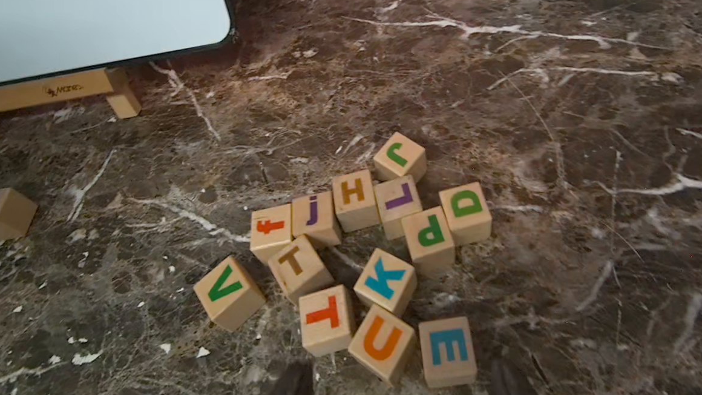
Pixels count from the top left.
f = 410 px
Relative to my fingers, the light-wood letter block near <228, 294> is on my left.
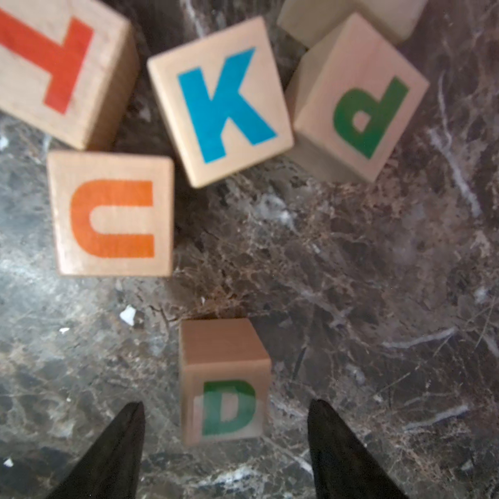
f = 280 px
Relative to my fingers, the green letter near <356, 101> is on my right.
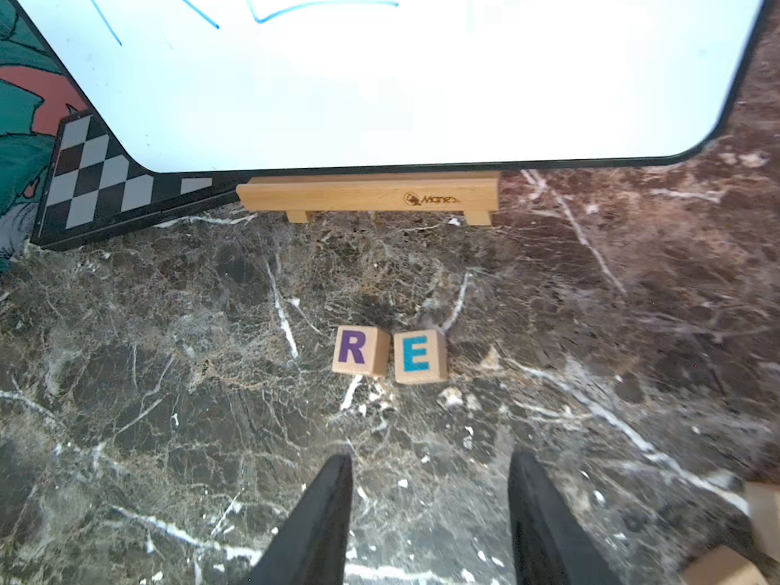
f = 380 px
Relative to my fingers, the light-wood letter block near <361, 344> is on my left.
